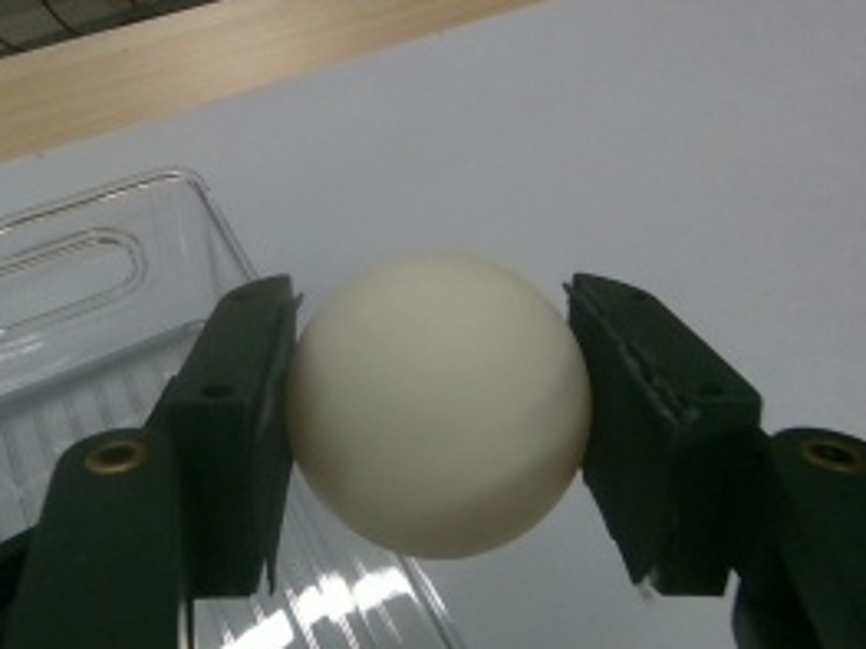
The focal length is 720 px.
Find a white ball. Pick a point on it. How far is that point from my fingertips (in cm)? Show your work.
Where the fingertips would meet: pixel (423, 337), depth: about 11.4 cm
White ball: pixel (436, 416), depth: about 7.9 cm
Ahead = object depth - fingertip depth = 7.9 - 11.4 = -3.5 cm
Right of the fingertips: about -0.1 cm
Down from the fingertips: about 0.7 cm
Total distance = sqrt(ahead^2 + right^2 + down^2) = sqrt((-3.5)^2 + (-0.1)^2 + 0.7^2) = 3.6 cm
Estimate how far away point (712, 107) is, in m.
0.34
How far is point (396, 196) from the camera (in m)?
0.30
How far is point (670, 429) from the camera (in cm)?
7.0
